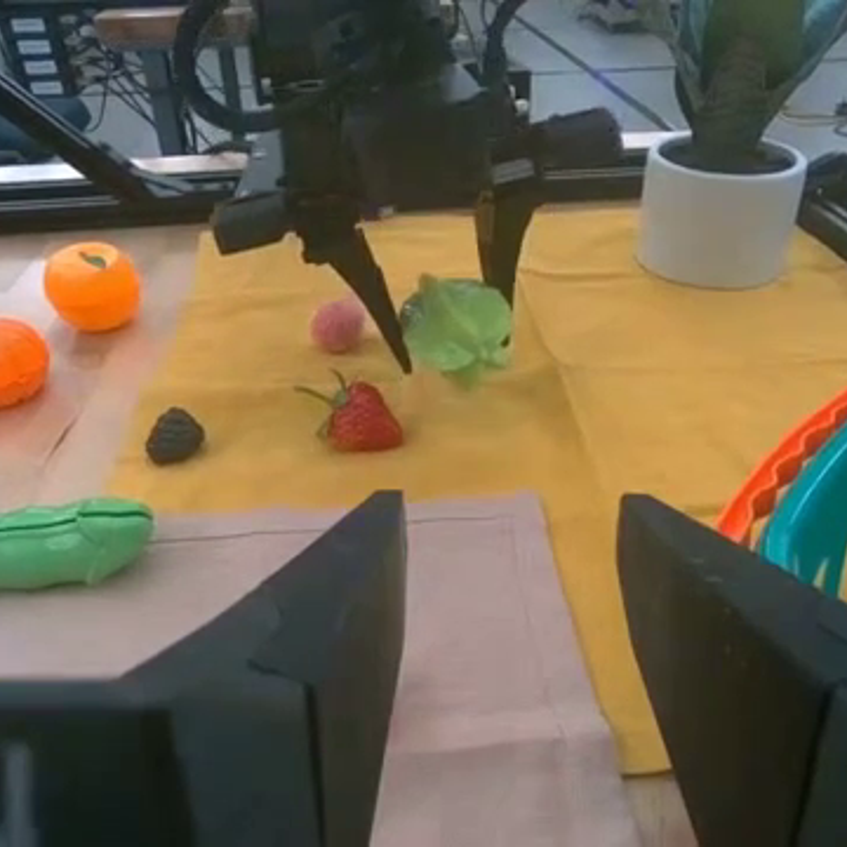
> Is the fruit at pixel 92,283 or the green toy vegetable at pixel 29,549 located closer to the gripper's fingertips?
The green toy vegetable.
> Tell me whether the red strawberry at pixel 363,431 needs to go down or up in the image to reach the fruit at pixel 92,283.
Up.
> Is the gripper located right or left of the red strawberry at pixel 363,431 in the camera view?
Right.
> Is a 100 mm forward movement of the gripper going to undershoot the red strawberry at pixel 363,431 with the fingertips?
Yes.
